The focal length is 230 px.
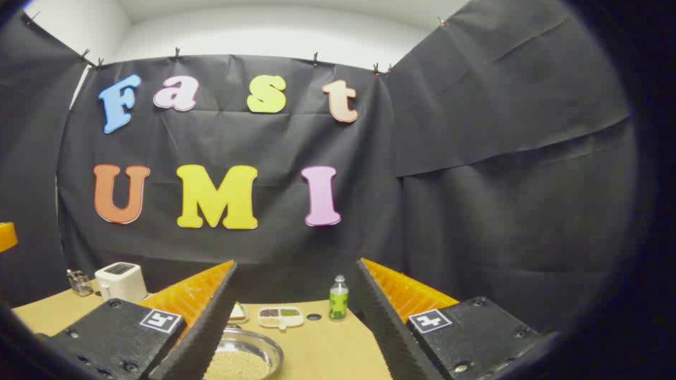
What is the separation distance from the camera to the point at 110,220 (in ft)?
2.071

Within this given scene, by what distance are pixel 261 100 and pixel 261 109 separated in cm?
6.7

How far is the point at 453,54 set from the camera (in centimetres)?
78.4

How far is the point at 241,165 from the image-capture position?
99.5 centimetres

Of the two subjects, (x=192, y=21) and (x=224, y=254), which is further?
(x=192, y=21)

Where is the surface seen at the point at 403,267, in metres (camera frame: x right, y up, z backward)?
(0.347, -0.443, -1.074)

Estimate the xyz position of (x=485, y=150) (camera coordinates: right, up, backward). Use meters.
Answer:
(0.559, 0.150, -0.713)

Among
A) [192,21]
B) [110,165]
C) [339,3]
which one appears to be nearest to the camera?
[110,165]

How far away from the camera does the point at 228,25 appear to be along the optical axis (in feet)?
4.431

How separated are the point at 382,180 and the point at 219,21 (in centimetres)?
205.9

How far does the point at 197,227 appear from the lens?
86.4cm

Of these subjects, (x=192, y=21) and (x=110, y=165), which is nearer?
(x=110, y=165)

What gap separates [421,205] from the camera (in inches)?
40.81

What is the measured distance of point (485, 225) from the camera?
70.3 centimetres

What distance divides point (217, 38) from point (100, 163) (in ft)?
4.893

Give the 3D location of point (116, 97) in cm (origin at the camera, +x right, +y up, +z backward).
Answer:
(-108.8, 52.4, -64.9)

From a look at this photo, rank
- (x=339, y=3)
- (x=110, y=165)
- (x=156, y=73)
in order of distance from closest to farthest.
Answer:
1. (x=110, y=165)
2. (x=156, y=73)
3. (x=339, y=3)

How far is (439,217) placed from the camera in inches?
36.40

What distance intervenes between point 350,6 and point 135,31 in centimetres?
251.5

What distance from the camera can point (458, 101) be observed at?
816 millimetres

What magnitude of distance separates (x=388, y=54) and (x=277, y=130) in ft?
5.944

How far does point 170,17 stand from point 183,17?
15.9cm

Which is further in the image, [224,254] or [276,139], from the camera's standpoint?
[276,139]
